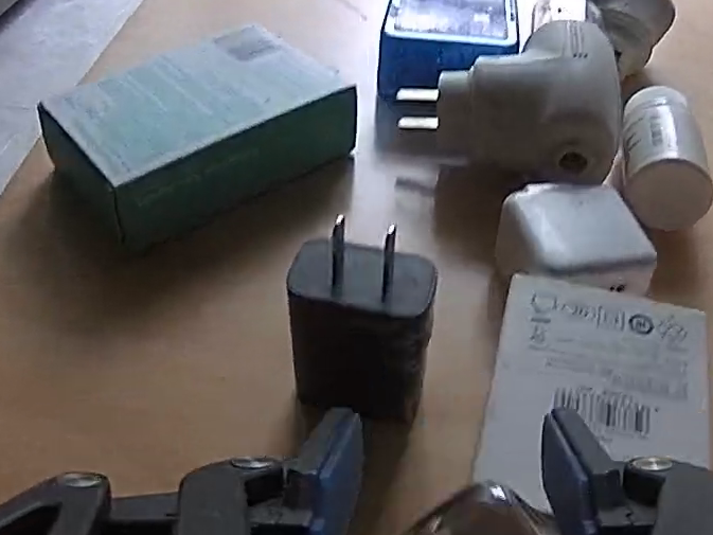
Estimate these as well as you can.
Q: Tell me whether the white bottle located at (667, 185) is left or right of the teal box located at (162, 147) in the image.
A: right
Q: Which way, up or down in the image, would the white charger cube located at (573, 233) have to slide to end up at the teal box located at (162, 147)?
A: up
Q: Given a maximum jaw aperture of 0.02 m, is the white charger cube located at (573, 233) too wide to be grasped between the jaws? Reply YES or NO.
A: YES
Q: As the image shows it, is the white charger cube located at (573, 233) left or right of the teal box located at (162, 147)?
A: right
